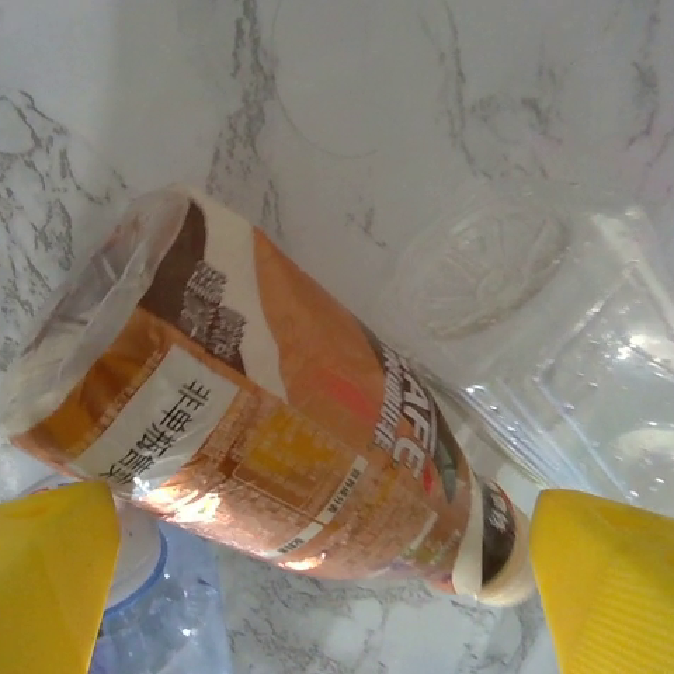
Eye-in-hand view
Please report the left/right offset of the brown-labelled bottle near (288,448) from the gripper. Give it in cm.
0.6 cm to the left
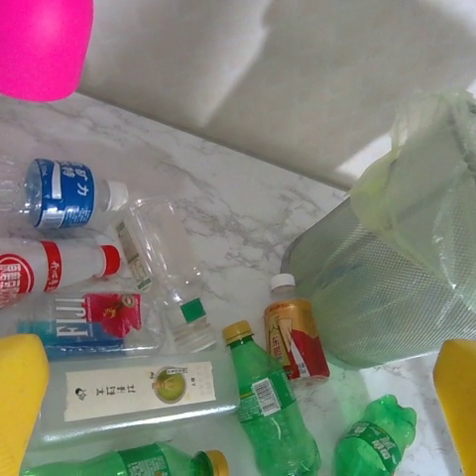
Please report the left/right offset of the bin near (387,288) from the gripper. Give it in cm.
15.0 cm to the right
